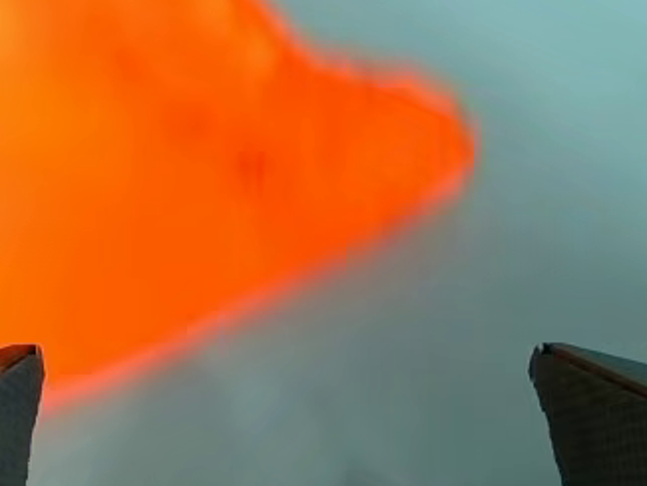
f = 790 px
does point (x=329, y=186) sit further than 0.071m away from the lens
Yes

